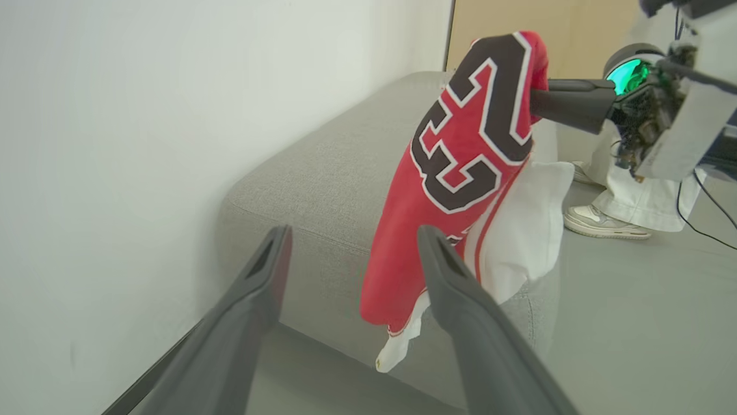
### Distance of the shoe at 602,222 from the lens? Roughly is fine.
96 cm

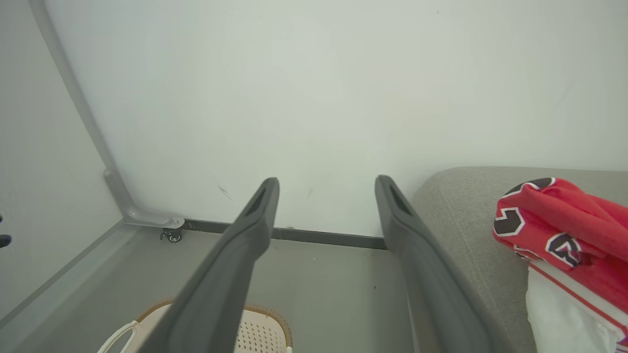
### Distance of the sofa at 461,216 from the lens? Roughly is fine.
35 cm

